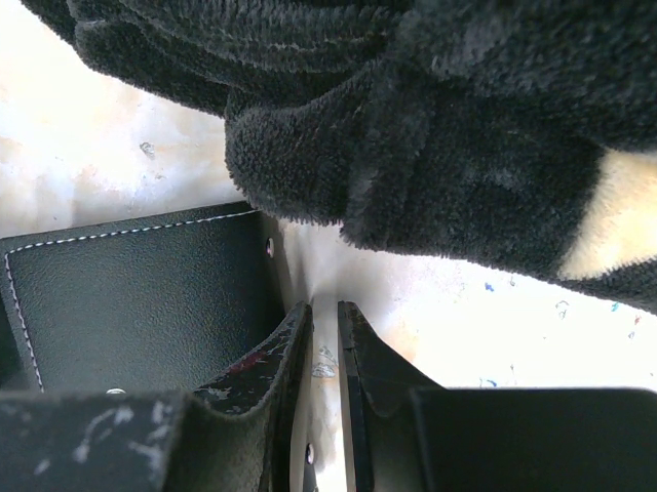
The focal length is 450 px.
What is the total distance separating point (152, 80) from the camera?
126 mm

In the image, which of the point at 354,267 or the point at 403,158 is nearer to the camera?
the point at 403,158

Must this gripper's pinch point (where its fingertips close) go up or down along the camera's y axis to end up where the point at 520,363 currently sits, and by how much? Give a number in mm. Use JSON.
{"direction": "down", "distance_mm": 19}

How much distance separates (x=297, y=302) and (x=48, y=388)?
3.08 inches

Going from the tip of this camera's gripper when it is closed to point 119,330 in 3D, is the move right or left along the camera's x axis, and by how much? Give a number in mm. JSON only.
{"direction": "left", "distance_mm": 60}

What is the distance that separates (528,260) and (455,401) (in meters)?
0.07

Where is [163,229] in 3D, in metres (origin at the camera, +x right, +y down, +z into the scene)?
(-0.047, -0.005, 0.128)

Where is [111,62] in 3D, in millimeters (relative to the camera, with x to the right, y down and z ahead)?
(-60, -51, 123)

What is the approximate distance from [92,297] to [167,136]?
0.06 m

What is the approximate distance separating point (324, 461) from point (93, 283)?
0.331 feet

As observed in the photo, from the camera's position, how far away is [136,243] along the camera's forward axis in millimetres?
127

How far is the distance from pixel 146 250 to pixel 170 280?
0.036 ft

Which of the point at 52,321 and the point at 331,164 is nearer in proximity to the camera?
the point at 331,164

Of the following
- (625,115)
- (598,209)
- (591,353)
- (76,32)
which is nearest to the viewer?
(625,115)

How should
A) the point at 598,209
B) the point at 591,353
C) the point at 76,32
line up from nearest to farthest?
the point at 598,209 < the point at 76,32 < the point at 591,353

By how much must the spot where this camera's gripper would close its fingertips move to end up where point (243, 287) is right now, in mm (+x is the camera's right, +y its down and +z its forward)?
(-25, -9, -14)

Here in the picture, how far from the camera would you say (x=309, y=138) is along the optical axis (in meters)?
0.09

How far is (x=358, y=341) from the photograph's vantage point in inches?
4.09

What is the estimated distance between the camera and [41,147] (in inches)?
5.93

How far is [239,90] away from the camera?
117 mm

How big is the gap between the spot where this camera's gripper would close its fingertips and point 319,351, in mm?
17

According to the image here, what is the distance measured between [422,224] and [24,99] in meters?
0.14

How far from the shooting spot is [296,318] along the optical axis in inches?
4.85

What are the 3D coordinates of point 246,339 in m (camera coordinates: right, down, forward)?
(-0.025, 0.029, 0.137)

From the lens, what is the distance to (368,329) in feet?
0.37

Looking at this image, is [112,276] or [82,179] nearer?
[112,276]

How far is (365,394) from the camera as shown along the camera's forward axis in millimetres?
74
